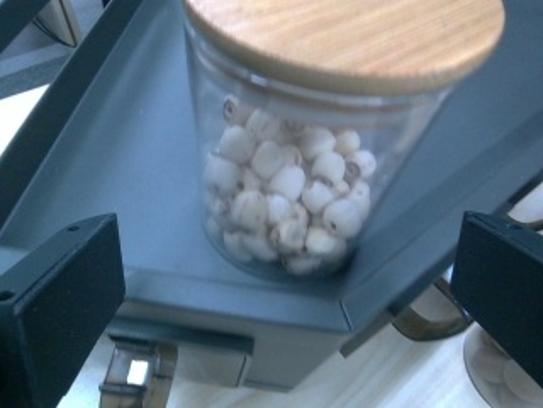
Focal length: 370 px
What's farther from the viewpoint: the spot at (146, 272) or the spot at (106, 150)? -> the spot at (106, 150)
distance from the spot at (509, 179) to the spot at (106, 170)? In cm, please. -> around 15.8 centimetres
i need the depth for the spot at (508, 327)
In cm, please. -> around 8.1 centimetres
please estimate depth for the spot at (509, 179)
In cm, please. -> around 14.1 centimetres
Can you tell how far the spot at (148, 318) is from the camera? In cm, please. -> around 11.1 centimetres
